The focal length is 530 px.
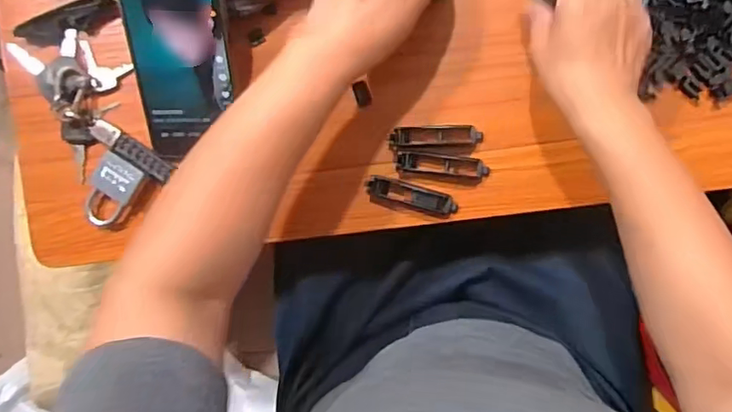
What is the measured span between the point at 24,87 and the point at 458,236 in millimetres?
428

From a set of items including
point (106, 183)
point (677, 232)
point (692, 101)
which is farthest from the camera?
point (106, 183)

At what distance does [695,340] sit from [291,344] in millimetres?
360

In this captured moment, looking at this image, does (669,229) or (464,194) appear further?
(464,194)

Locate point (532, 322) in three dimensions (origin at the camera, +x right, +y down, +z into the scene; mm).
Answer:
(169, 116, 524)

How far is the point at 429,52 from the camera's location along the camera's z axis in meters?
0.439

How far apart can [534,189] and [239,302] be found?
786 mm

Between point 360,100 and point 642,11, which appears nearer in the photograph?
point 642,11

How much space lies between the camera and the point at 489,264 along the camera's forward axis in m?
0.537

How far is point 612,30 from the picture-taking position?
1.074 feet

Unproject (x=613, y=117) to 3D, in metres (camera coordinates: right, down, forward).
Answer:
(0.161, -0.058, 0.331)

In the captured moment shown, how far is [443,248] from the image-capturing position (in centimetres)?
55.2

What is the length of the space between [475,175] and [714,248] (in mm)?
182

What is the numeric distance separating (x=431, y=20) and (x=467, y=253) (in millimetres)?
237

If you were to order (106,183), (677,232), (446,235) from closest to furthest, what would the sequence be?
(677,232), (106,183), (446,235)

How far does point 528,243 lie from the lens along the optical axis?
0.534 meters

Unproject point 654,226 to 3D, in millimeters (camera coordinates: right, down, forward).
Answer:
(185, 13, 325)

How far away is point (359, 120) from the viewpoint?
451 mm

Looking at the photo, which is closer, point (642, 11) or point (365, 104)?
point (642, 11)

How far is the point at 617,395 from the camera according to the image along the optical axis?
486mm

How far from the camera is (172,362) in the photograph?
28.5 centimetres

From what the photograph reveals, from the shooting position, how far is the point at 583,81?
33.6cm

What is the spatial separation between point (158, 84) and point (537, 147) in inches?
12.25
